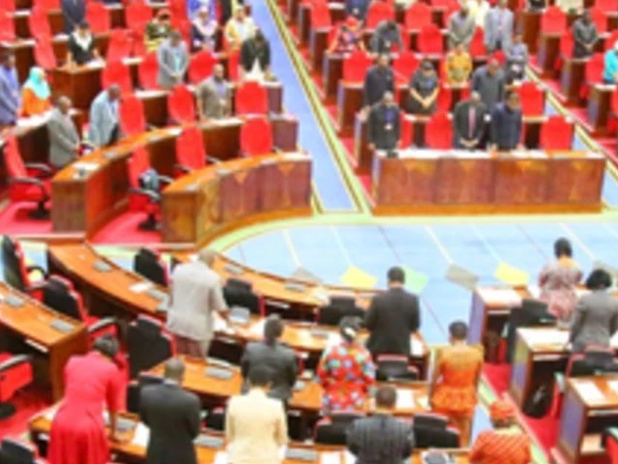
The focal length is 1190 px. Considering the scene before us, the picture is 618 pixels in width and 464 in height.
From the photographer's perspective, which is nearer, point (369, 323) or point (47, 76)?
point (369, 323)

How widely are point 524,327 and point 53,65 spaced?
825cm

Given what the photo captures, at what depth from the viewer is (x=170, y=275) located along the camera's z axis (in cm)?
1073

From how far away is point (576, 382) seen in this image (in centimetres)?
896

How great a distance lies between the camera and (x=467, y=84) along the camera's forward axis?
16.3 metres

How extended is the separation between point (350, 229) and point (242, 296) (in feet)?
12.9

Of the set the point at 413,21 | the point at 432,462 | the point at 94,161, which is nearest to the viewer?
the point at 432,462

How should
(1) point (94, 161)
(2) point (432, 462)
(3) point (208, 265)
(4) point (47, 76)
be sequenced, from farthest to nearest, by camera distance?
(4) point (47, 76), (1) point (94, 161), (3) point (208, 265), (2) point (432, 462)

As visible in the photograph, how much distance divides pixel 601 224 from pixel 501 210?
4.08 feet

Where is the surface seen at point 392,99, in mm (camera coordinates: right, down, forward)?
(1014, -1597, 14363)

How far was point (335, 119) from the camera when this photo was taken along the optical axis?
16891 mm

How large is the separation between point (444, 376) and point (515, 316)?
215cm

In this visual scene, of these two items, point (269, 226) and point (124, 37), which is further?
point (124, 37)

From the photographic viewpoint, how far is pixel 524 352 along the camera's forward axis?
9.80m

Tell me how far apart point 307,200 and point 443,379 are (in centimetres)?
595

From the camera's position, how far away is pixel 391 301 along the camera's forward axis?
911 centimetres

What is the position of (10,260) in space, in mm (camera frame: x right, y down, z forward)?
(-2527, 241, 10234)

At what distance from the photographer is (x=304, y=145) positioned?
16013mm

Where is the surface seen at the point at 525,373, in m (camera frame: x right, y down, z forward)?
(1.79, 1.17, 9.79)

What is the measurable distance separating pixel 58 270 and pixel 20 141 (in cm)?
316

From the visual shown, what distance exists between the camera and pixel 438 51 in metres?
17.9

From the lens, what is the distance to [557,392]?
9.69m

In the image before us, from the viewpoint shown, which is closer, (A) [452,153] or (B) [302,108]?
(A) [452,153]
